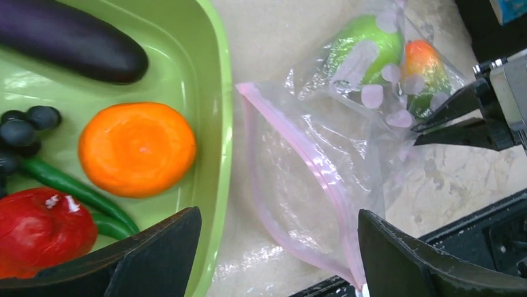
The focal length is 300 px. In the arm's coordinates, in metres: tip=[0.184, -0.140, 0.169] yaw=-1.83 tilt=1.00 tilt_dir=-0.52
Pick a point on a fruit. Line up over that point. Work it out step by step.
Fruit: pixel (137, 143)
Where the gripper would land: (224, 205)
Error right in the picture ≈ -0.077 m
Error up in the picture ≈ 0.048 m
Picture right, in the arm's axes = (cos(yaw), sin(yaw)) = (cos(-1.83), sin(-1.83)) = (-0.256, -0.967)
Picture up, in the arm's axes = (-sin(yaw), cos(yaw)) = (0.967, -0.256)
Move = error right · picture right + error up · picture up = -0.077 · (-0.256, -0.967) + 0.048 · (0.967, -0.256) = (0.066, 0.062) m
New position = tip + move = (0.184, -0.140) + (0.066, 0.062) = (0.250, -0.078) m
Length of the move = √(0.066² + 0.062²) = 0.091 m
Already lined up (within 0.02 m)? 0.091 ≥ 0.02, so no
